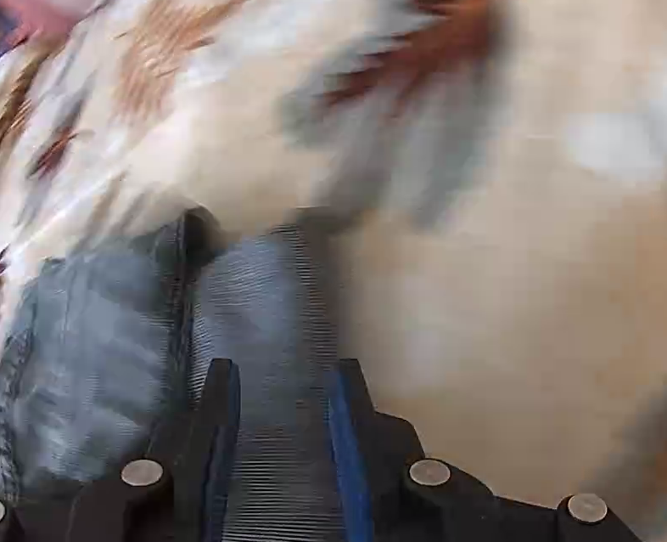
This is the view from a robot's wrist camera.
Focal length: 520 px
| farther item, the spot at pixel (59, 318) vs the spot at pixel (459, 19) | The spot at pixel (59, 318) |
| depth diff the spot at pixel (463, 110) - the spot at pixel (440, 511) | 9.3 cm |
| the spot at pixel (110, 308) depth estimate | 21.3 cm |
| line length the spot at pixel (59, 318) to the spot at pixel (110, 308) | 4.0 cm |
